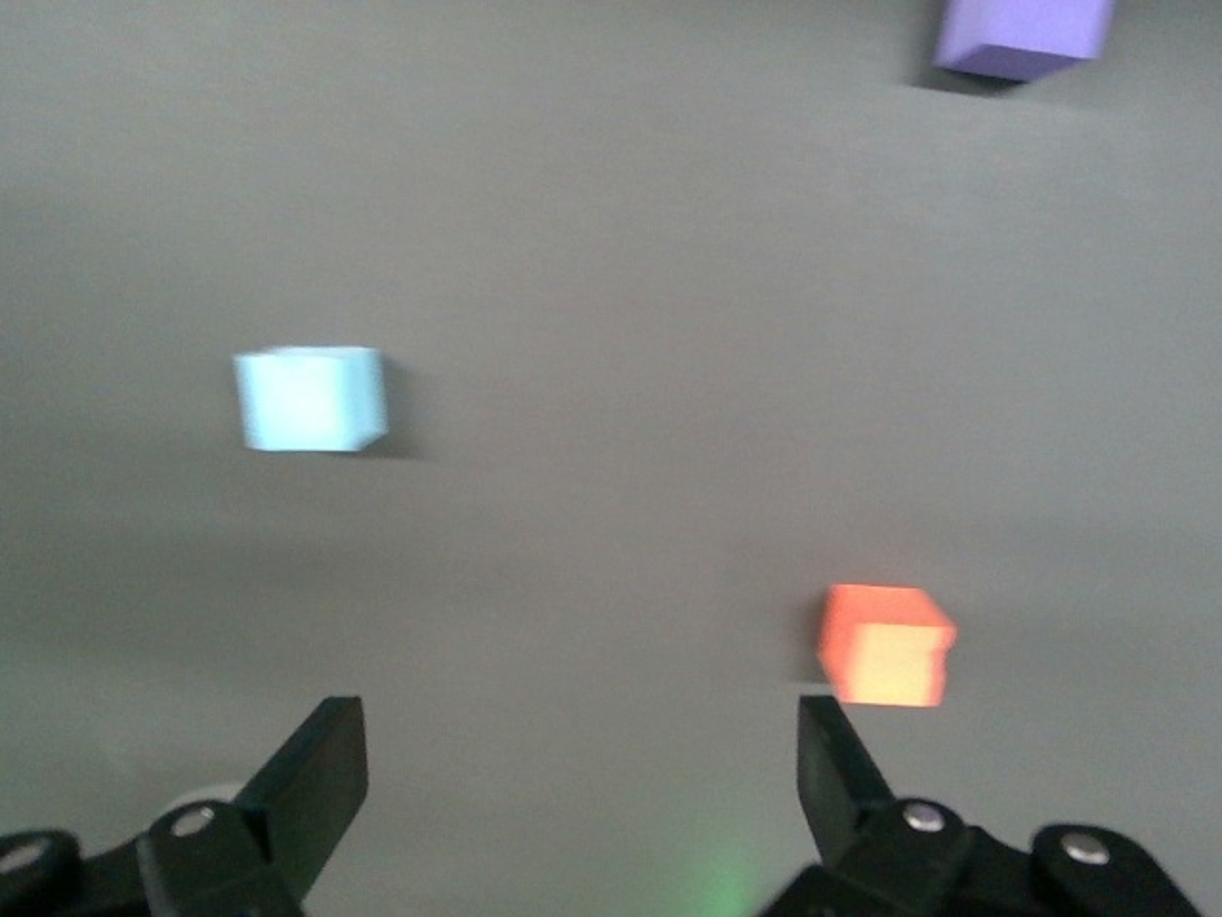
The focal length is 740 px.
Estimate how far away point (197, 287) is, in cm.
49.3
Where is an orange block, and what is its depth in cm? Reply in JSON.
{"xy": [884, 640], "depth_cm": 50.0}
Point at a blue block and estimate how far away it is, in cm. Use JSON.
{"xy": [312, 400], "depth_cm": 45.5}
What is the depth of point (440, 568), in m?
0.55
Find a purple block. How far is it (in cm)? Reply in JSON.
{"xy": [1012, 39], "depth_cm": 40.2}
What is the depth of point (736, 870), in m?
0.62
